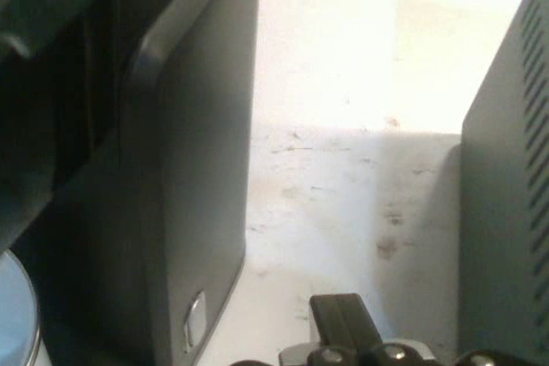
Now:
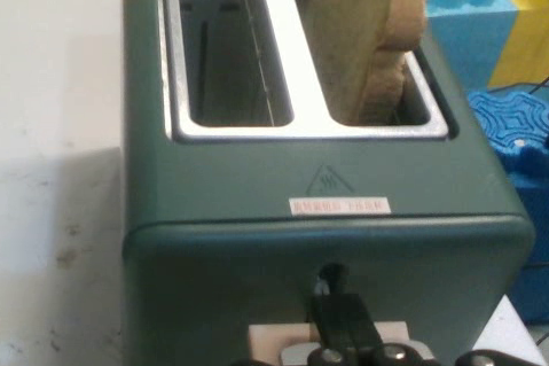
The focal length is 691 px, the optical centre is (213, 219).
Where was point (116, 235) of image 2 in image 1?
[440, 234]
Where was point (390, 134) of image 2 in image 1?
out of view
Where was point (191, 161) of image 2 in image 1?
out of view
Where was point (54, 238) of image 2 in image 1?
[375, 222]
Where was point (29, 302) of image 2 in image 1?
[348, 286]
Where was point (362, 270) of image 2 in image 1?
out of view
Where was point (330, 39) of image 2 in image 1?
out of view
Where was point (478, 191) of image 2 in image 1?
out of view
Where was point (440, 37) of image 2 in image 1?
out of view
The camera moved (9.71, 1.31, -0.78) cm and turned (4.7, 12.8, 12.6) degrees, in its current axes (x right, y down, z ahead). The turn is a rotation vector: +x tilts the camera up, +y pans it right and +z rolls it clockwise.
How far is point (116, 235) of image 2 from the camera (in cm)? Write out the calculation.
In image 1: (440, 234)
Lens distortion: small
Without the rotation = (440, 234) rotated by (-4.7, -12.8, -12.6) degrees = (284, 257)
Parallax in x = 284 − 116 = 168 px
Pixels from centre = 284 − 213 = 71 px
Depth = (focal length × move right − pixels from centre × move ahead) / parallax = (691 × 9.71 − 71 × (-0.78)) / 168 = (6709.61 − (-55.38)) / 168 = 6764.99 / 168 = 40.3 cm
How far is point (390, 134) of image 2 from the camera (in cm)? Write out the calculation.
In image 1: out of view, so can't triangulate
Depth by eye ≈ 23.6 cm
